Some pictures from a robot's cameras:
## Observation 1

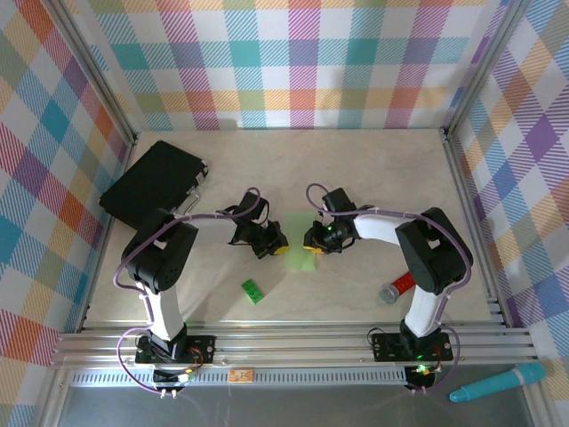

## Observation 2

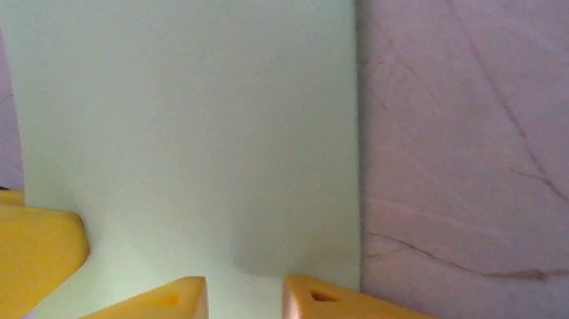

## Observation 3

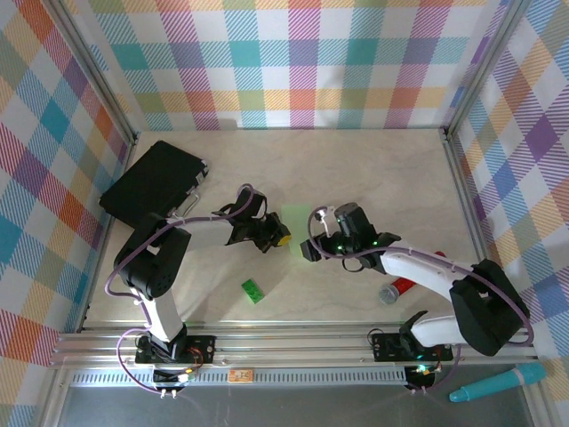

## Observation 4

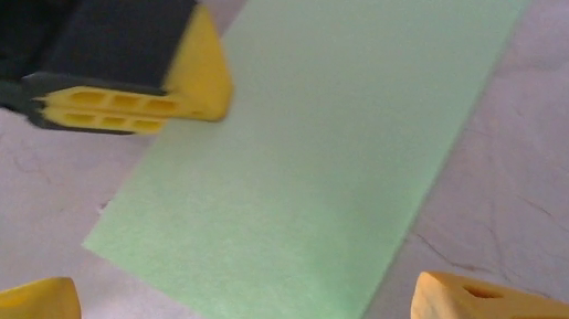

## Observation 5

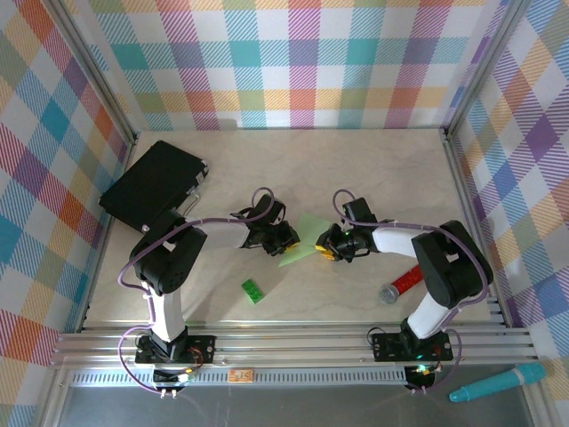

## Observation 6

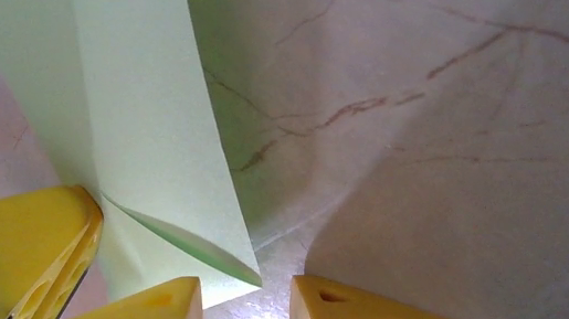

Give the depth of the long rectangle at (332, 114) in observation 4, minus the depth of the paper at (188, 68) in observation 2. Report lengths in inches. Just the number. 3.7
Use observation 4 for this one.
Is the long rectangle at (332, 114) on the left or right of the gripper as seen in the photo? right
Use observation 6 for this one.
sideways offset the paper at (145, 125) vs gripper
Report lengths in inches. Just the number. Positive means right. -0.9
